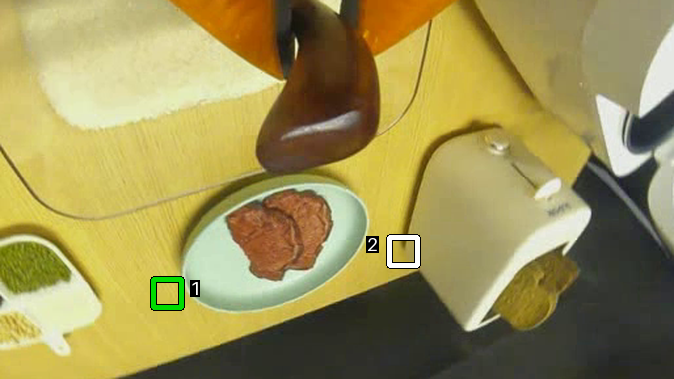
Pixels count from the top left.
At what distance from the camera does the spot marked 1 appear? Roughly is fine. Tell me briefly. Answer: The depth is 0.44m.
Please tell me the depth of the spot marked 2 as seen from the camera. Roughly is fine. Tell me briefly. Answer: 0.61m from the camera.
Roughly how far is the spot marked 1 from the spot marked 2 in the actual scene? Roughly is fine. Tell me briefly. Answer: That's roughly 0.34m.
